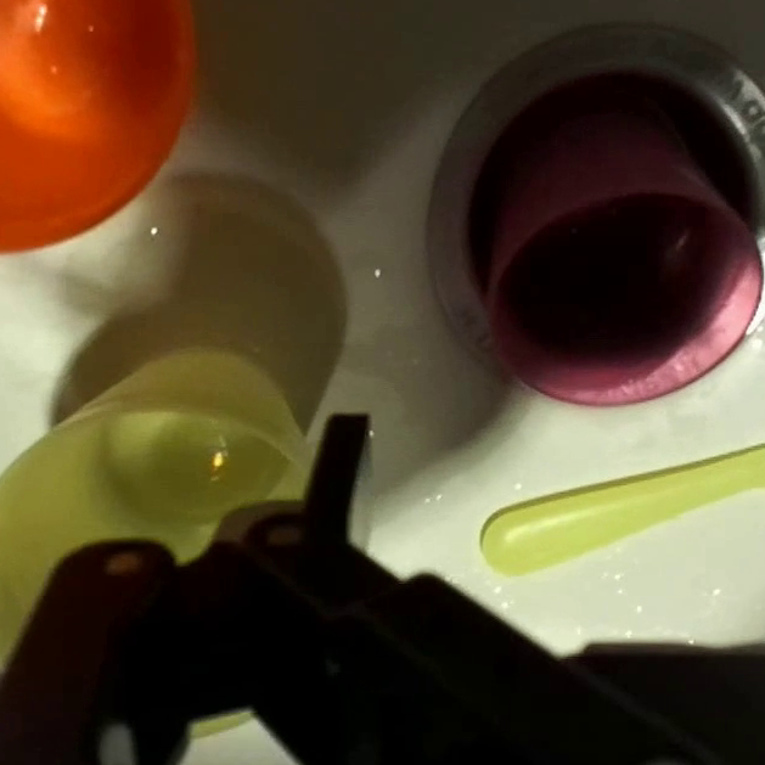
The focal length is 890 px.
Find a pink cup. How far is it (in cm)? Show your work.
Position in the image: (624, 269)
Endpoints: (623, 88), (623, 403)
Span in the image = 403 − 88 = 315 px
True span ≈ 9.4 cm
Distance = focal length × true span / span in the image = 890 × 9.4 / 315 = 26.6 cm
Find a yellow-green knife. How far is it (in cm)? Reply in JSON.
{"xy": [549, 530], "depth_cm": 28.6}
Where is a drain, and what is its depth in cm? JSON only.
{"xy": [652, 58], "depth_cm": 25.2}
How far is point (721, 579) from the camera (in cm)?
29.7
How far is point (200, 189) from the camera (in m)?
0.245
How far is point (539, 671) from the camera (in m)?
0.083
